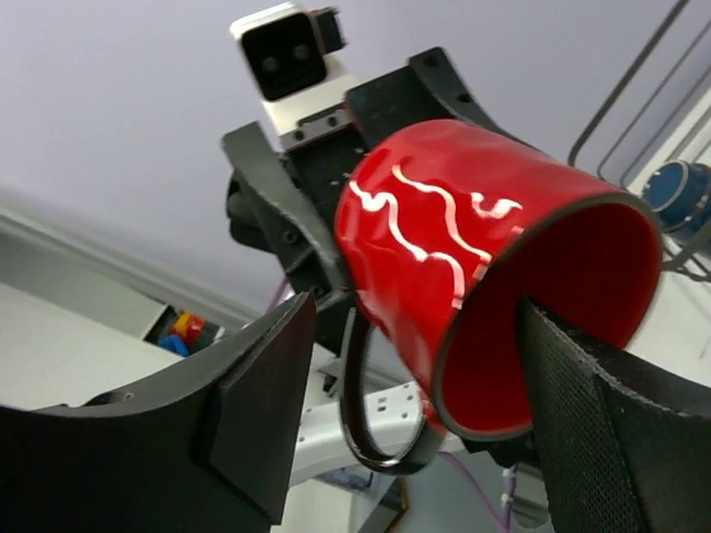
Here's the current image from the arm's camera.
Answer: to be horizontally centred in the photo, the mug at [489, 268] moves left.
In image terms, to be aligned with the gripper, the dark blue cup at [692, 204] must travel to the left.
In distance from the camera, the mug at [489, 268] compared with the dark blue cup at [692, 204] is closer.
